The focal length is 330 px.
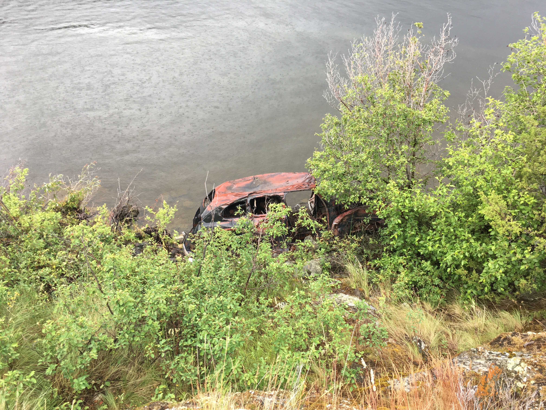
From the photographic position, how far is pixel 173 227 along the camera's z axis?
9.38 m

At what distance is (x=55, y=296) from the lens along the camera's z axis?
5.16 m

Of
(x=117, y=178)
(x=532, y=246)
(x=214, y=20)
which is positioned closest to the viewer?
(x=532, y=246)

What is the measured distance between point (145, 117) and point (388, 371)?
12.7 metres

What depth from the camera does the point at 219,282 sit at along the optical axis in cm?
425

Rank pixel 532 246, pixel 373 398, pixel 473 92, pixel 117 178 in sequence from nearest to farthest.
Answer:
pixel 373 398 → pixel 532 246 → pixel 473 92 → pixel 117 178

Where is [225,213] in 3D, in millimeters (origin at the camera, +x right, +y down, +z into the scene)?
(-1072, 185, 7449)

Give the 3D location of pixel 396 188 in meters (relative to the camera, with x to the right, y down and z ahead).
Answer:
(2.21, -0.29, 5.92)

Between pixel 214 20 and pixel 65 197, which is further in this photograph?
pixel 214 20

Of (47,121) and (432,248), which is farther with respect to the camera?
(47,121)

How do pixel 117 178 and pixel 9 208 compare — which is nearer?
pixel 9 208

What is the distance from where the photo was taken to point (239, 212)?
5.94m

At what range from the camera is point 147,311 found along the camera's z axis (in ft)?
11.2

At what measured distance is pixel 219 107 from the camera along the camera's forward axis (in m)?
14.4

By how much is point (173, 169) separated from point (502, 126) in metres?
9.27

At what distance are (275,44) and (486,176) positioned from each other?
16759 mm

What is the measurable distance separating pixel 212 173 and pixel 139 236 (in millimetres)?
3560

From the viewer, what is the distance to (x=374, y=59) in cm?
864

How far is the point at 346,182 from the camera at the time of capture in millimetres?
6824

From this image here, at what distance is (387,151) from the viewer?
22.8ft

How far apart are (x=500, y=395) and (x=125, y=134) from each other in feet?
42.6

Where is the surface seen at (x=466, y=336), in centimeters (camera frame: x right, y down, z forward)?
(272, 184, 464)

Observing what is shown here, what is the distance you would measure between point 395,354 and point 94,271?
14.0 feet
